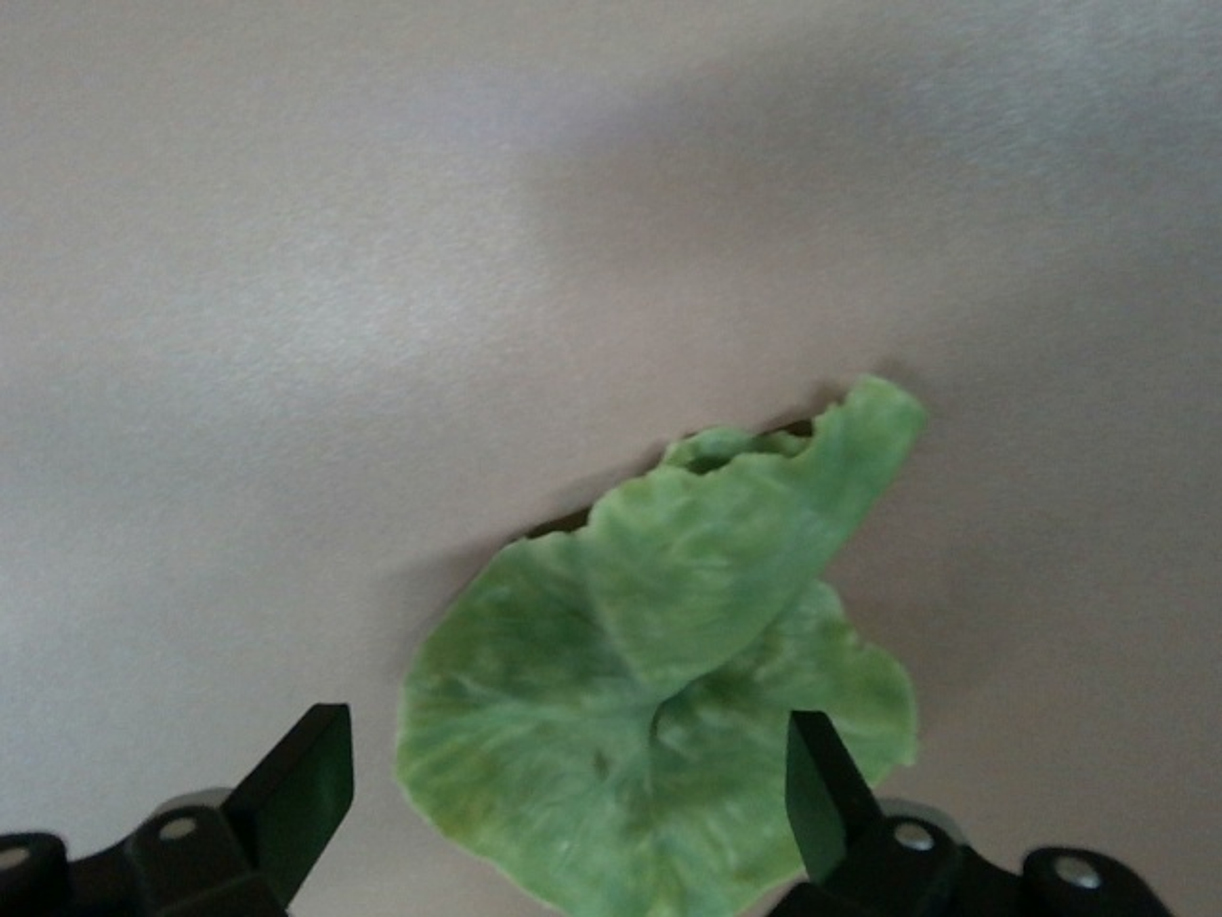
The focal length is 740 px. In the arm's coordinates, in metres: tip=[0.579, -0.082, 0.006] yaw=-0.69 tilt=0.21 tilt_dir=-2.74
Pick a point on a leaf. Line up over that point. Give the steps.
Leaf: at (669, 709)
Where the gripper would land: (575, 728)
Gap right in the picture ~ 0.022 m
Gap up in the picture ~ 0.005 m
Picture right, in the arm's axes = (cos(yaw), sin(yaw)) = (cos(-0.69), sin(-0.69)) = (0.771, -0.637)
Picture up, in the arm's axes = (-sin(yaw), cos(yaw)) = (0.637, 0.771)
Move = gap right * picture right + gap up * picture up = 0.022 * (0.771, -0.637) + 0.005 * (0.637, 0.771) = (0.020, -0.010) m
New position = tip + move = (0.579, -0.082) + (0.020, -0.010) = (0.599, -0.092) m
Length of the move = sqrt(0.020**2 + (-0.010)**2) = 0.022 m
Lined up before the move (within 0.02 m)? 0.022 >= 0.02, so no
